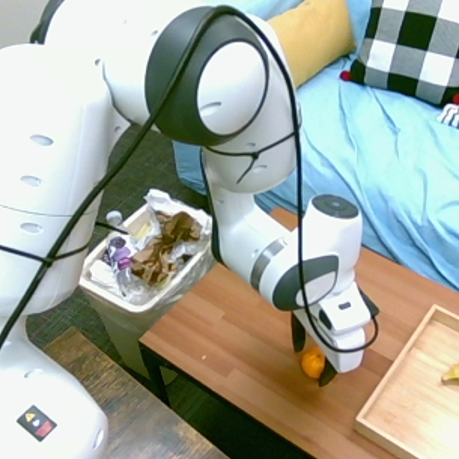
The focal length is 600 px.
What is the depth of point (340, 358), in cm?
93.0
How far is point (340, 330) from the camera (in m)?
0.89
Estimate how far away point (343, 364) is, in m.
0.93
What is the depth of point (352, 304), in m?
0.91
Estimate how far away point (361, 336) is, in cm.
91.3
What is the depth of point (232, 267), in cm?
85.3
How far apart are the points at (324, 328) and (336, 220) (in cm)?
21.3
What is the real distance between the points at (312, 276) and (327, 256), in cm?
4.1
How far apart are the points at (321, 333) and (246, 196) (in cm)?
38.5
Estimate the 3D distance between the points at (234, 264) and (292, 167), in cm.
26.6
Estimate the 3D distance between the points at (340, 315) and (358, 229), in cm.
13.5
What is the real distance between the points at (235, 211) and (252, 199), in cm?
13.7
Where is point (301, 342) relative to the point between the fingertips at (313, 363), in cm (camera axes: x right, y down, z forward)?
-2.1, -3.5, 1.4
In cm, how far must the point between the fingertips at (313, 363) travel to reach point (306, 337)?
4.7
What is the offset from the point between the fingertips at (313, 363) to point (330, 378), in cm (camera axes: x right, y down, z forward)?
2.5, 1.8, -4.2
